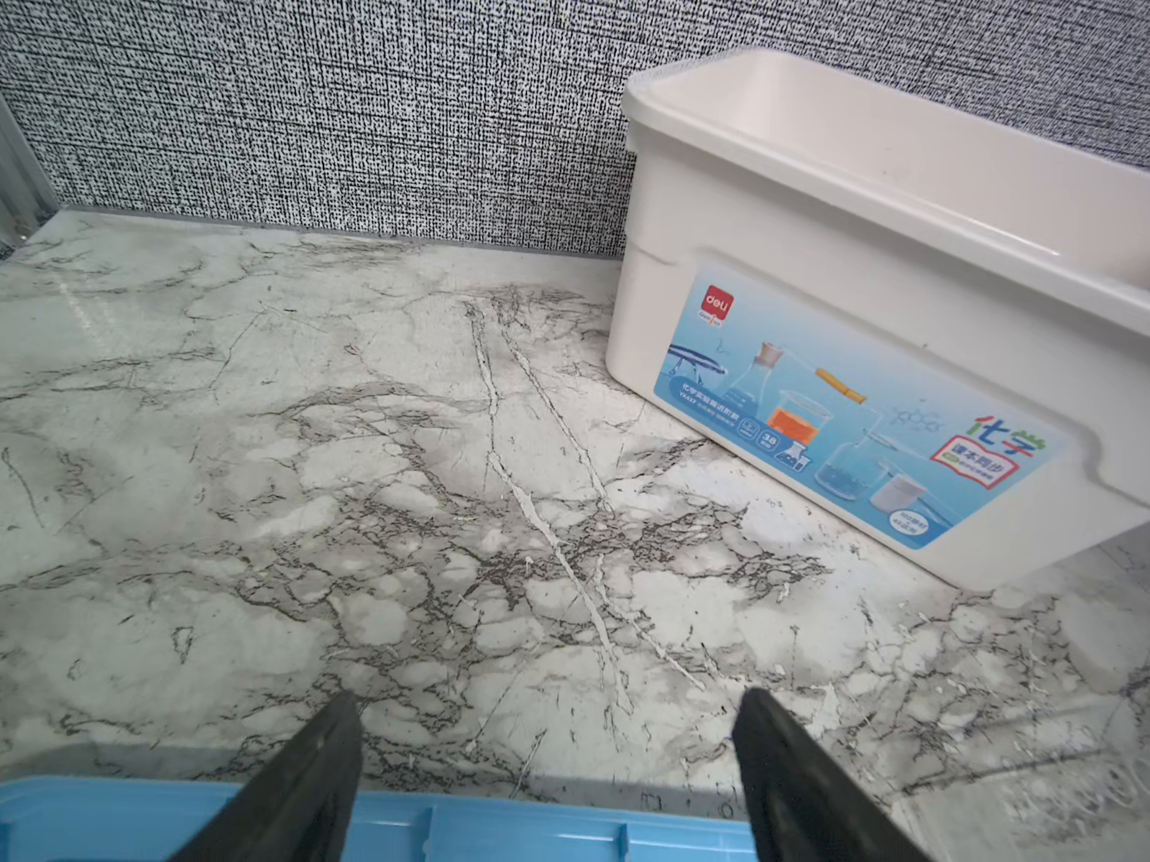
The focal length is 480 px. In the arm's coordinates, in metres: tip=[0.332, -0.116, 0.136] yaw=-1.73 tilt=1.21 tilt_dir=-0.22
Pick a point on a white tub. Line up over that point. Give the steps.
White tub: pixel (940, 258)
Where the gripper would land: (494, 815)
Gap right in the image ≈ 0.162 m
Gap up in the image ≈ 0.159 m
Image right, in the arm's axes = (cos(yaw), sin(yaw)) = (cos(-1.73), sin(-1.73)) = (-0.159, -0.987)
Image up, in the arm's axes = (-sin(yaw), cos(yaw)) = (0.987, -0.159)
Move = gap right · image right + gap up · image up = 0.162 · (-0.159, -0.987) + 0.159 · (0.987, -0.159) = (0.131, -0.185) m
New position = tip + move = (0.332, -0.116) + (0.131, -0.185) = (0.463, -0.301) m
Distance to move = √(0.131² + (-0.185)²) = 0.227 m
Lined up before moving (within 0.02 m)? 0.227 ≥ 0.02, so no
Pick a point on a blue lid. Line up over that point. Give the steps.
Blue lid: pixel (34, 818)
Where the gripper would land: (494, 815)
Gap right in the image ≈ -0.158 m
Gap up in the image ≈ -0.001 m
Image right, in the arm's axes = (cos(yaw), sin(yaw)) = (cos(-1.73), sin(-1.73)) = (-0.159, -0.987)
Image up, in the arm's axes = (-sin(yaw), cos(yaw)) = (0.987, -0.159)
Move = gap right · image right + gap up · image up = -0.158 · (-0.159, -0.987) + (-0.001) · (0.987, -0.159) = (0.024, 0.156) m
New position = tip + move = (0.332, -0.116) + (0.024, 0.156) = (0.356, 0.040) m
Distance to move = √(0.024² + 0.156²) = 0.158 m
Lined up before moving (within 0.02 m)? 0.158 ≥ 0.02, so no
